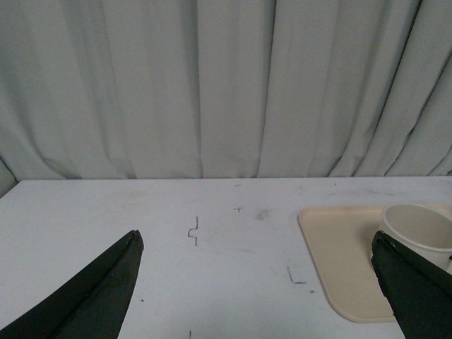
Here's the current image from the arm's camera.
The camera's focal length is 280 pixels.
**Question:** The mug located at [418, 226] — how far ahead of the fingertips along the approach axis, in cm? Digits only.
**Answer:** 23.4

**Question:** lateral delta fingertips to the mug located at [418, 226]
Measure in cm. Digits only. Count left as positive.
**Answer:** -27.0

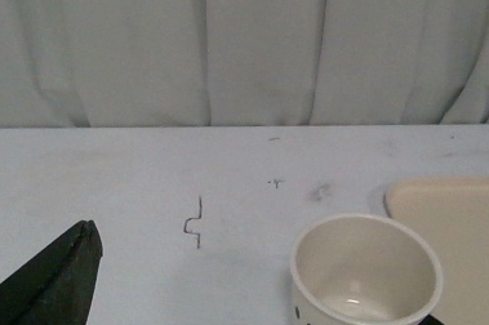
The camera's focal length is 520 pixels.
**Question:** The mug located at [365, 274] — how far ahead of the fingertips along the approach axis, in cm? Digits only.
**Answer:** 20.4

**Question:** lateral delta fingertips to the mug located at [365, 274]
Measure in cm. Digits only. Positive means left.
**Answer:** -7.8

